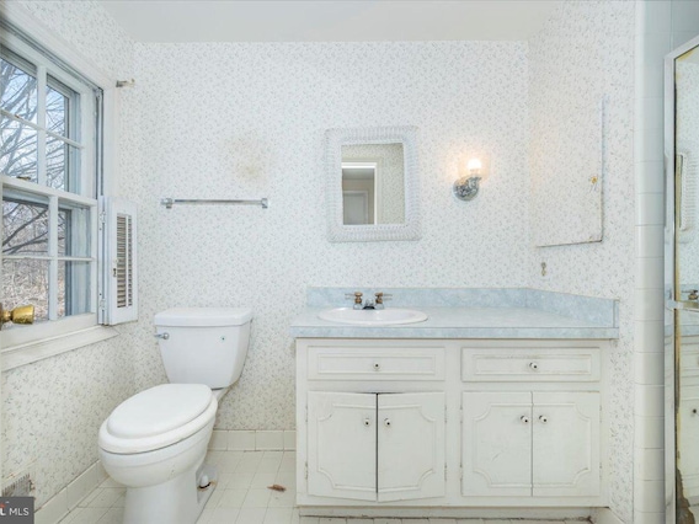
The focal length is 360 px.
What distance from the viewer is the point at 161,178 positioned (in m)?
2.05

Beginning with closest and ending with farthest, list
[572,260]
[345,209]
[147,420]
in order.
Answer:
[147,420] → [572,260] → [345,209]

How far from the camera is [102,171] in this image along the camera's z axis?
1.85 m

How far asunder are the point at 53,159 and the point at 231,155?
2.67 ft

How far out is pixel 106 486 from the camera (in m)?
1.75

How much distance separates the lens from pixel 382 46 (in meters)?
2.05

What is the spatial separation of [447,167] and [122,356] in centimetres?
207

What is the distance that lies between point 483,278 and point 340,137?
1.13 meters

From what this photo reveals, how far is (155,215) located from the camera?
6.71 feet

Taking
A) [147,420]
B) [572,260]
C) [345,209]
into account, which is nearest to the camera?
[147,420]

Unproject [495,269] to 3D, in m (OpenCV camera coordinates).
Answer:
(0.83, 0.05, 2.07)

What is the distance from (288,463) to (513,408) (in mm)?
1227

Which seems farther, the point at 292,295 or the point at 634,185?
the point at 292,295

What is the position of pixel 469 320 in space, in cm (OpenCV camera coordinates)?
(53, 26, 160)

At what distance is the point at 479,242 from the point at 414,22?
4.01 ft

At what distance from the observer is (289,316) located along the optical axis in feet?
6.74

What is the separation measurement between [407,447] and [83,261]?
1.72m

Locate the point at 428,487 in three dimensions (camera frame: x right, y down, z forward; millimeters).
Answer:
(320, 912, 1464)

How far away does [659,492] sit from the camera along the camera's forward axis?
1338 mm

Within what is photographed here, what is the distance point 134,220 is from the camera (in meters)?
1.91

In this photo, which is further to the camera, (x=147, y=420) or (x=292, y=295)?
(x=292, y=295)

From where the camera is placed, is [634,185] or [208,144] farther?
[208,144]

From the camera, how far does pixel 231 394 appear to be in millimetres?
2064
